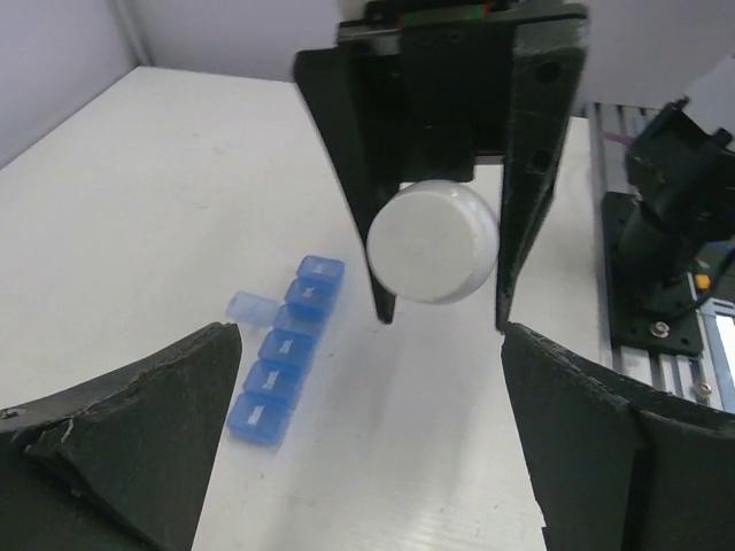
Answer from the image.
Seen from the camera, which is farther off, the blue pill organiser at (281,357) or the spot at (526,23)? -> The blue pill organiser at (281,357), by depth.
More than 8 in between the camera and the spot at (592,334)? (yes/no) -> yes
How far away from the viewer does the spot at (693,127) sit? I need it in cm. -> Close to 31.5 cm.
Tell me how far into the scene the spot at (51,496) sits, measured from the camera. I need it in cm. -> The camera is 6.4 cm from the spot at (51,496).
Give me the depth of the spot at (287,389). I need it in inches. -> It's roughly 13.0 in from the lens.
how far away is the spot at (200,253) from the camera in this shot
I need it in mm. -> Looks like 451 mm.
